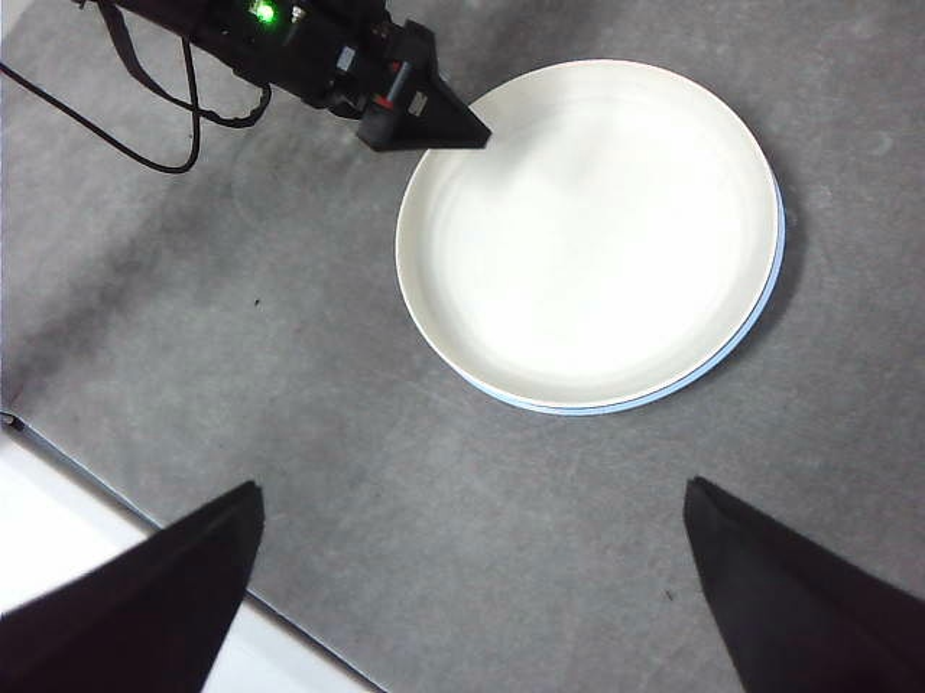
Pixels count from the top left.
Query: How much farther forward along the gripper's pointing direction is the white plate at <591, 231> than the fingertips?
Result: ~10.7 inches
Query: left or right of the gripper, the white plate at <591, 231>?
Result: right
